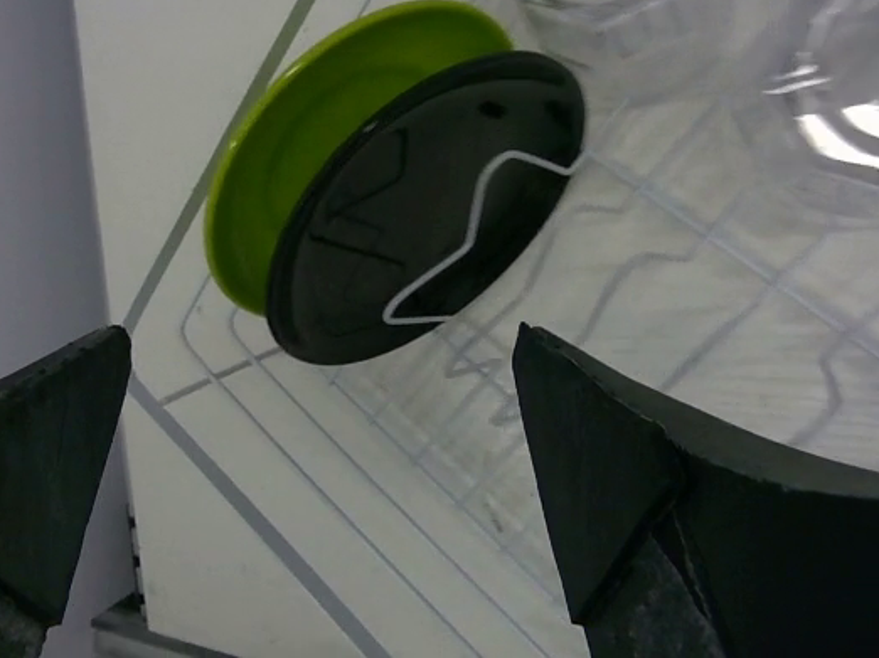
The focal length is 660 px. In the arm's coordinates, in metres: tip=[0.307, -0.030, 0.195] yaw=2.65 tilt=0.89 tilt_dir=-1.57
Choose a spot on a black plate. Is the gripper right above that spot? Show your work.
Black plate: pixel (381, 216)
Going straight down, the gripper lands at: (528, 280)
Error right in the image ≈ -0.021 m
Error up in the image ≈ 0.032 m
Image right, in the arm's axes = (cos(yaw), sin(yaw)) = (cos(2.65), sin(2.65)) = (-0.882, 0.472)
Image up, in the arm's axes = (-sin(yaw), cos(yaw)) = (-0.472, -0.882)
Move = error right × image right + error up × image up = -0.021 × (-0.882, 0.472) + 0.032 × (-0.472, -0.882) = (0.003, -0.038) m
Goal = tip + move = (0.307, -0.030) + (0.003, -0.038) = (0.310, -0.068) m
Distance to move = √(0.003² + (-0.038)²) = 0.038 m
Lined up (within 0.02 m)? 0.038 ≥ 0.02, so no
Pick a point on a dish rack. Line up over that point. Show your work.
Dish rack: pixel (381, 473)
Going straight down, the gripper lands at: (528, 280)
Error right in the image ≈ -0.078 m
Error up in the image ≈ -0.113 m
Image right, in the arm's axes = (cos(yaw), sin(yaw)) = (cos(2.65), sin(2.65)) = (-0.882, 0.472)
Image up, in the arm's axes = (-sin(yaw), cos(yaw)) = (-0.472, -0.882)
Move = error right × image right + error up × image up = -0.078 × (-0.882, 0.472) + (-0.113) × (-0.472, -0.882) = (0.122, 0.063) m
Goal = tip + move = (0.307, -0.030) + (0.122, 0.063) = (0.429, 0.033) m
Distance to move = √(0.122² + 0.063²) = 0.137 m
Already lined up (within 0.02 m)? 0.137 ≥ 0.02, so no
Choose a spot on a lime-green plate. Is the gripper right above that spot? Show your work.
Lime-green plate: pixel (372, 59)
Going straight down, the gripper lands at: (528, 280)
Error right in the image ≈ -0.024 m
Error up in the image ≈ 0.085 m
Image right, in the arm's axes = (cos(yaw), sin(yaw)) = (cos(2.65), sin(2.65)) = (-0.882, 0.472)
Image up, in the arm's axes = (-sin(yaw), cos(yaw)) = (-0.472, -0.882)
Move = error right × image right + error up × image up = -0.024 × (-0.882, 0.472) + 0.085 × (-0.472, -0.882) = (-0.019, -0.086) m
Goal = tip + move = (0.307, -0.030) + (-0.019, -0.086) = (0.288, -0.116) m
Distance to move = √((-0.019)² + (-0.086)²) = 0.088 m
Lined up (within 0.02 m)? 0.088 ≥ 0.02, so no
